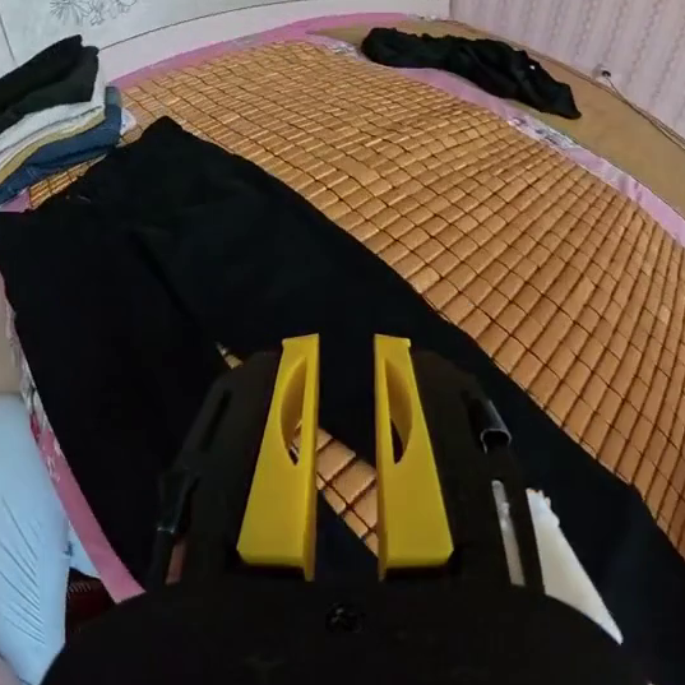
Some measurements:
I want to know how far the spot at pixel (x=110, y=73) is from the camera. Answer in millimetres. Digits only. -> 772
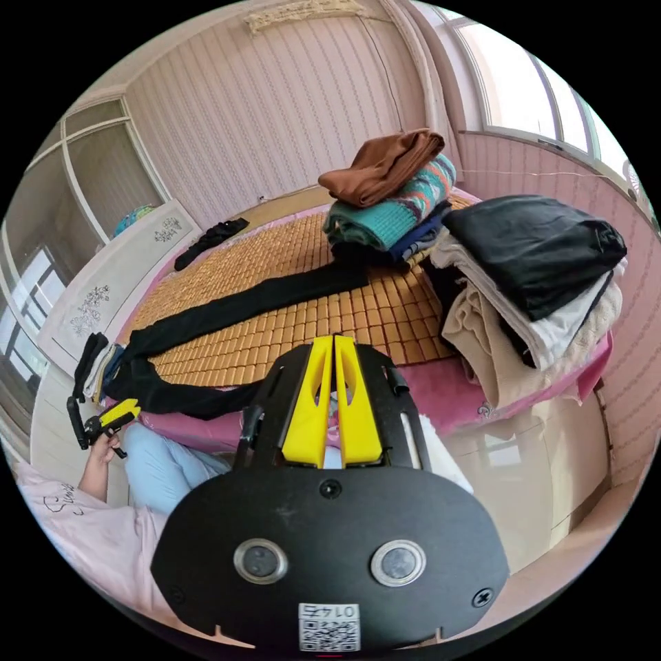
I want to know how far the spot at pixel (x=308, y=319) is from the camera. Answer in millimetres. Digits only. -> 436
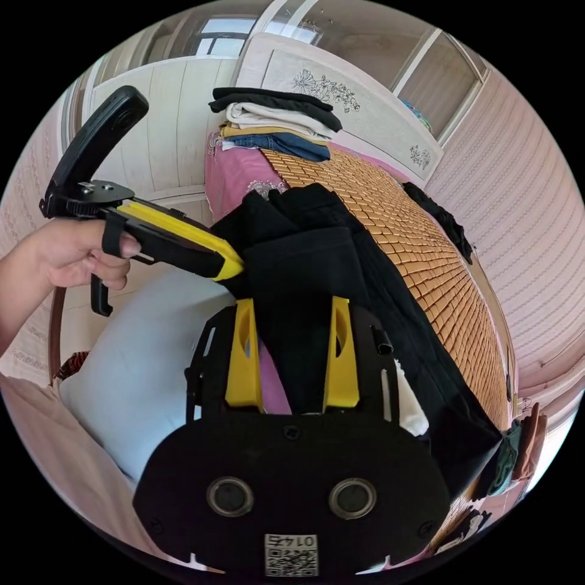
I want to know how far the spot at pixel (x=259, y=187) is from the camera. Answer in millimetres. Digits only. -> 296
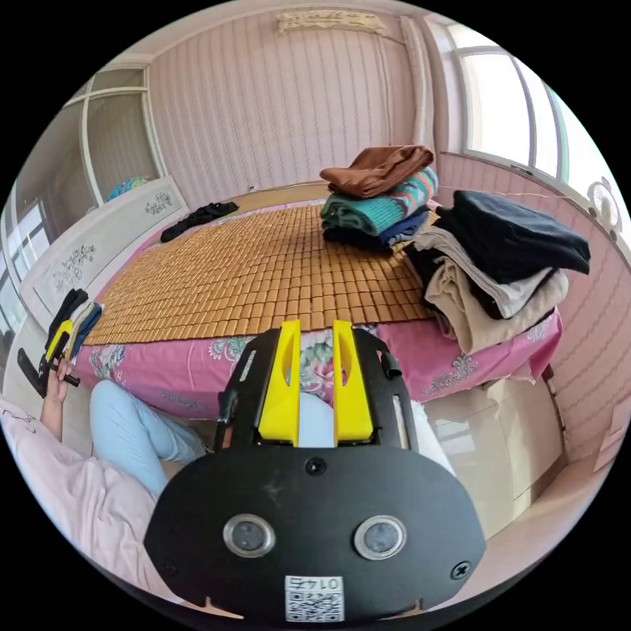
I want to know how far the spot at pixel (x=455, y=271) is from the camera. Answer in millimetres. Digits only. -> 273
